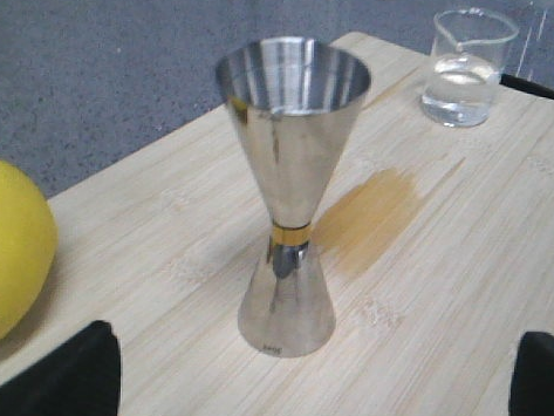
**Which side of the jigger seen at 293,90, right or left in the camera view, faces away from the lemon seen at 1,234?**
right

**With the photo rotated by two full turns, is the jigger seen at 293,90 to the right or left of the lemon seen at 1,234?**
right

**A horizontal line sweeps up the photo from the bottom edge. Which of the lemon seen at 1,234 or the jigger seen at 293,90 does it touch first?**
the lemon

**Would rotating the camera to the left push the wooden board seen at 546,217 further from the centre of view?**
yes

